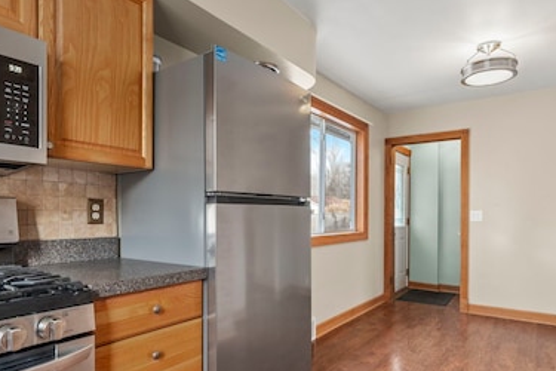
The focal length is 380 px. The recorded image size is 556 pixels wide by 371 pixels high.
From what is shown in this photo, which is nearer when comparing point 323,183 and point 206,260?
point 206,260

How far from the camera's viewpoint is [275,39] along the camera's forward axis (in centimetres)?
227

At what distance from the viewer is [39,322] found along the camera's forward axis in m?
0.96

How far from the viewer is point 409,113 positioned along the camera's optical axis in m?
4.76

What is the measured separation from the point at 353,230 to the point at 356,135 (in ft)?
3.63

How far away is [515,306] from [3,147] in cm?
461

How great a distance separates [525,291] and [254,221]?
371 cm

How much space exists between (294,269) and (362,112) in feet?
9.56

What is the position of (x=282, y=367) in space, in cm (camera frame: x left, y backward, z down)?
(-2, -169, 86)

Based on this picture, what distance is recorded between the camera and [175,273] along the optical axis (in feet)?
4.37

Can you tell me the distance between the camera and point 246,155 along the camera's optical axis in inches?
62.5

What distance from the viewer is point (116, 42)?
156cm

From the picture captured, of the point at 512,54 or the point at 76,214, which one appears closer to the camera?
the point at 76,214

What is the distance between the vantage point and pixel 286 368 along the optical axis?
1715 mm

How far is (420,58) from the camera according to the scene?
324cm

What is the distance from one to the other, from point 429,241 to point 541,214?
1.97m

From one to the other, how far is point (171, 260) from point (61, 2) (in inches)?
40.8

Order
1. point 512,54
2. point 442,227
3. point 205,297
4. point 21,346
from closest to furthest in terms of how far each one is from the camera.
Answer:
1. point 21,346
2. point 205,297
3. point 512,54
4. point 442,227

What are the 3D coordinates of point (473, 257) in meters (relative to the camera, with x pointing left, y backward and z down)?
(-2.22, -4.21, 0.84)

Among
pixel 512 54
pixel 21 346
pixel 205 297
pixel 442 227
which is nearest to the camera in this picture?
pixel 21 346

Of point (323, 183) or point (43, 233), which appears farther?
point (323, 183)

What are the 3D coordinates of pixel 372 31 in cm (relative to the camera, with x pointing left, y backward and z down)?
(-67, -278, -107)

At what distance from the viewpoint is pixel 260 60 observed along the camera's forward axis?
236cm
